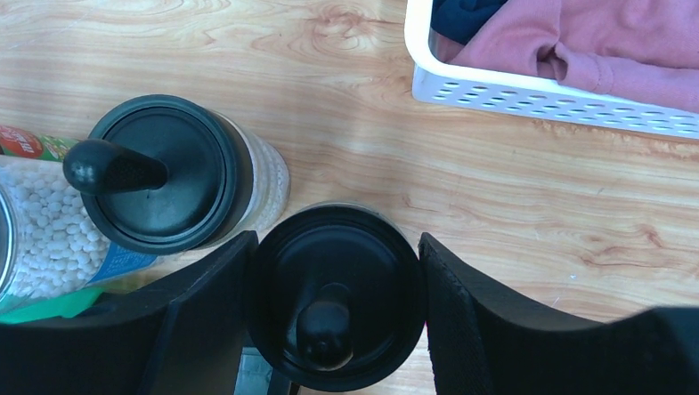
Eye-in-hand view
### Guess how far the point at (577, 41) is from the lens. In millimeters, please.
~181 millimetres

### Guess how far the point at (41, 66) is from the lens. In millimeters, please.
~256 millimetres

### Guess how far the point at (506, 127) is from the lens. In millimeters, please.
~249 millimetres

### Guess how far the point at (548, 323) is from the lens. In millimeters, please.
~61 millimetres

